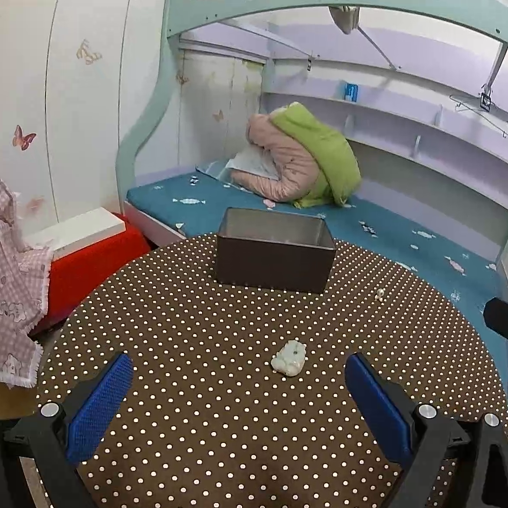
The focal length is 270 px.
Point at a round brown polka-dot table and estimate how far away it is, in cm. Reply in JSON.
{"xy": [195, 434], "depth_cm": 18.5}
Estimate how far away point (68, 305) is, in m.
1.039
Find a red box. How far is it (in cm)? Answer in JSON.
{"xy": [96, 260], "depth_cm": 107.5}
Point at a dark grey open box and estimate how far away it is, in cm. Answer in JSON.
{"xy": [274, 256], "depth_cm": 31.1}
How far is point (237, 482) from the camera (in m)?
0.154
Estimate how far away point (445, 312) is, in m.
0.318
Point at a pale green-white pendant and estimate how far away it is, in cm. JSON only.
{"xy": [289, 358], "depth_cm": 24.5}
